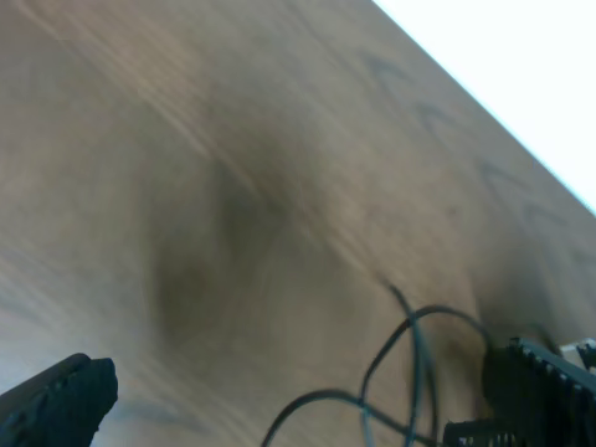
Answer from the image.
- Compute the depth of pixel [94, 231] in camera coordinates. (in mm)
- Maybe 309 millimetres.
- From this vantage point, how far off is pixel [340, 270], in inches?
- 15.4 inches, roughly.
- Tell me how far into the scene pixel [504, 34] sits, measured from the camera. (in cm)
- About 49.3 centimetres from the camera.
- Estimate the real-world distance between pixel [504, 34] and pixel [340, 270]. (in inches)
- Just about 14.4 inches.
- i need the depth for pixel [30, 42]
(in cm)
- Close to 33.0 centimetres.
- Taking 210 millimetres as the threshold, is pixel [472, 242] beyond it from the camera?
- yes
